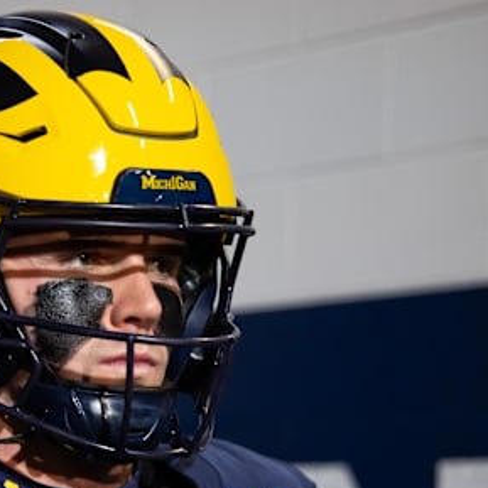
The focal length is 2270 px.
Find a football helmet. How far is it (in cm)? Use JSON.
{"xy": [71, 178], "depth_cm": 150.8}
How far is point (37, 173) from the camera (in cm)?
151.3
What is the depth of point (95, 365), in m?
1.499
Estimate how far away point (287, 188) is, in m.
2.152
